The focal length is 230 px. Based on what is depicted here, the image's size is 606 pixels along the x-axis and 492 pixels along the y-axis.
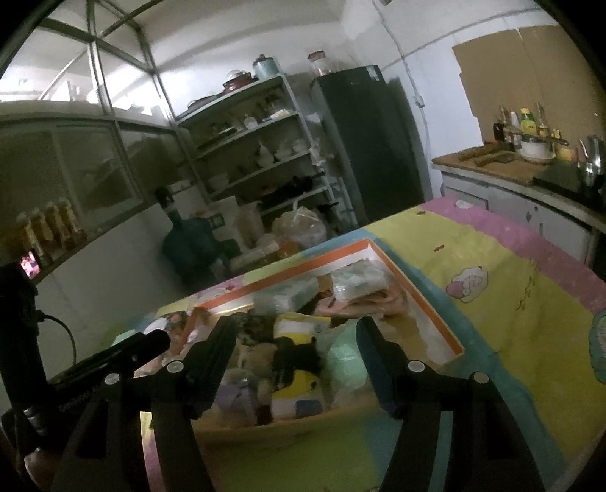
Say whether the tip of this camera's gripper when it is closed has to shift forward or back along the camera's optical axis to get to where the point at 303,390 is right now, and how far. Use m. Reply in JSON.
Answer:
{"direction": "forward", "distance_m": 0.031}

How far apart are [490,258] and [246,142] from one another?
6.954 feet

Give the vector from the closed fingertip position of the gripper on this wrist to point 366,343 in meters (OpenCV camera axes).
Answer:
(0.029, 0.001, -0.034)

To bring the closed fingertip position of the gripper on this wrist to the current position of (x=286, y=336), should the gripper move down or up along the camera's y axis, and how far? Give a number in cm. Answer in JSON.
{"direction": "down", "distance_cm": 3.3}

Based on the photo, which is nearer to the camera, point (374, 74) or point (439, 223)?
point (439, 223)

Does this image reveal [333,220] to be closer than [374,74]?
No

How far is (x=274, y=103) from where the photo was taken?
179.4 centimetres

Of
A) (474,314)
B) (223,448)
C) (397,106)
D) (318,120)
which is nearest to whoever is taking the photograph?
(223,448)

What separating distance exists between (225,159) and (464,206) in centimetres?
204.8

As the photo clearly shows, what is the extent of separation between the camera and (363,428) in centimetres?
14.0

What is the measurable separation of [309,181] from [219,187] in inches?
30.97

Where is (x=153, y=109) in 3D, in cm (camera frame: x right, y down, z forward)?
(-132.4, -137.2, 150.9)

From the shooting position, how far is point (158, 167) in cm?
138.8

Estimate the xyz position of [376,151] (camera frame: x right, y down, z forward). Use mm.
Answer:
(632, -861, 1666)

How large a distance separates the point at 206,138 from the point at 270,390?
2288 millimetres

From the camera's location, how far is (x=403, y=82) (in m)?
1.40

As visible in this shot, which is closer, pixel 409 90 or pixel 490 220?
pixel 490 220

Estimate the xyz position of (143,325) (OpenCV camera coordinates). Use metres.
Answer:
(-0.367, 0.160, 0.450)

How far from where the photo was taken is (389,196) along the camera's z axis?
184.5cm

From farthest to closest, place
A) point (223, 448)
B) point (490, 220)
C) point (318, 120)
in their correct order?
point (318, 120)
point (490, 220)
point (223, 448)

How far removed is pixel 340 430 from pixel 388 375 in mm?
122

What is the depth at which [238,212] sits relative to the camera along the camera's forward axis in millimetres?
1363

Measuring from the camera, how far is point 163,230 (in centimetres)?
106.2

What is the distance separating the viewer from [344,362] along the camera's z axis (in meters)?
0.16

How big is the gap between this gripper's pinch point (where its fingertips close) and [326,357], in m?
0.07

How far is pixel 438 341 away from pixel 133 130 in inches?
72.39

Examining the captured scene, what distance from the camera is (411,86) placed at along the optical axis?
1.34 metres
